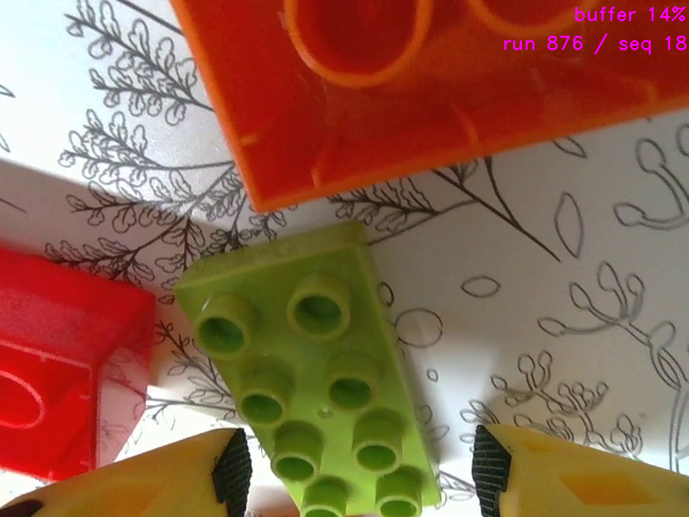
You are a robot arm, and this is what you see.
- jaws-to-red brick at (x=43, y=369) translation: left 5 centimetres, up 3 centimetres and back 1 centimetre
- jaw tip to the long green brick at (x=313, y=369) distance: 3 centimetres
